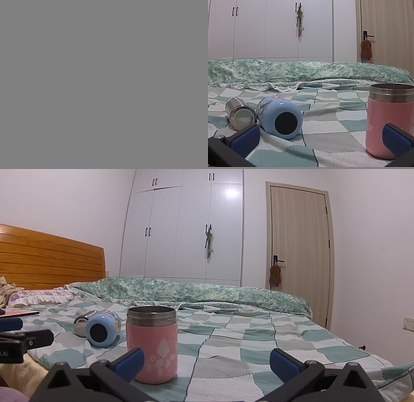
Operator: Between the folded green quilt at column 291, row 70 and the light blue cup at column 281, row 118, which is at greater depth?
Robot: The folded green quilt.
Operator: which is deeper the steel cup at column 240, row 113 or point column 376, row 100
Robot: The steel cup at column 240, row 113.
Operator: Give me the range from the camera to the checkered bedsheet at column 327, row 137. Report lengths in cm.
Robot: 37.9 cm.
